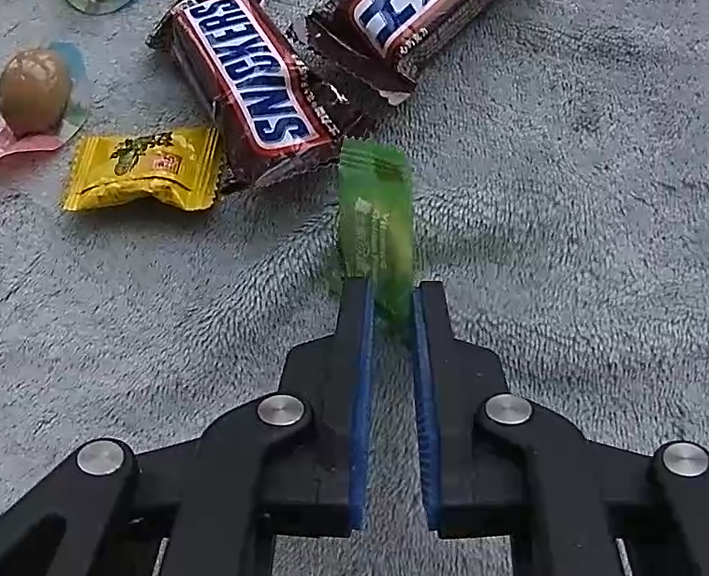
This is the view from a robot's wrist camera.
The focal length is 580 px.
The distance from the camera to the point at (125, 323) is 0.142 meters.
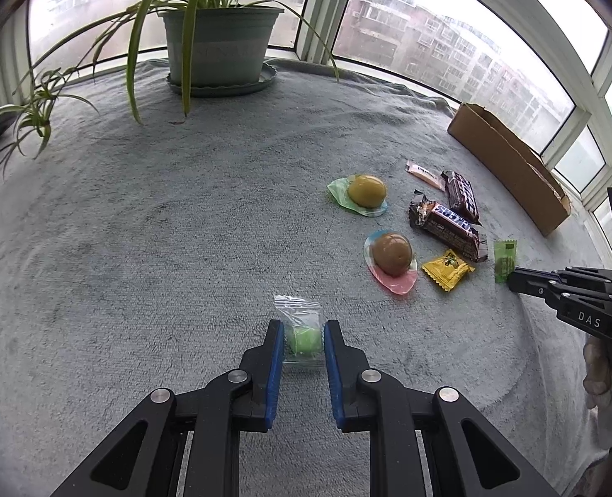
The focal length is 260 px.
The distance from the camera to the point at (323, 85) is 0.329 meters.
